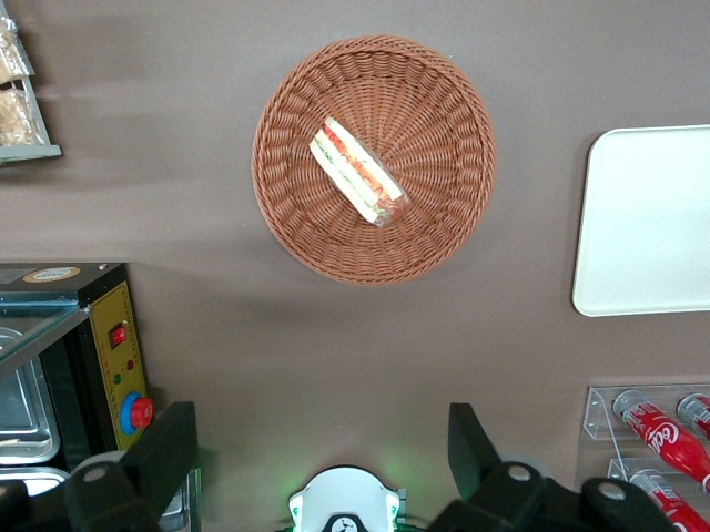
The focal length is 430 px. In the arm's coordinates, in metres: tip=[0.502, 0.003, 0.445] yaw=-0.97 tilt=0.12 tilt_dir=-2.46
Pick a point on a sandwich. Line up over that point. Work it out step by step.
Sandwich: pixel (357, 175)
Going straight down, the gripper lands at: (343, 220)
Offset right in the picture ≈ 0.018 m
Offset up in the picture ≈ 0.064 m
Picture right, in the arm's axes = (cos(yaw), sin(yaw)) = (cos(-0.97), sin(-0.97)) = (0.565, -0.825)
Picture up, in the arm's axes = (-sin(yaw), cos(yaw)) = (0.825, 0.565)
Move = offset right * picture right + offset up * picture up = 0.018 * (0.565, -0.825) + 0.064 * (0.825, 0.565) = (0.063, 0.021) m
Goal = tip + move = (0.502, 0.003) + (0.063, 0.021) = (0.565, 0.024) m
Length of the move = sqrt(0.063^2 + 0.021^2) = 0.066 m
Lined up to begin with (within 0.02 m)? 0.066 >= 0.02, so no
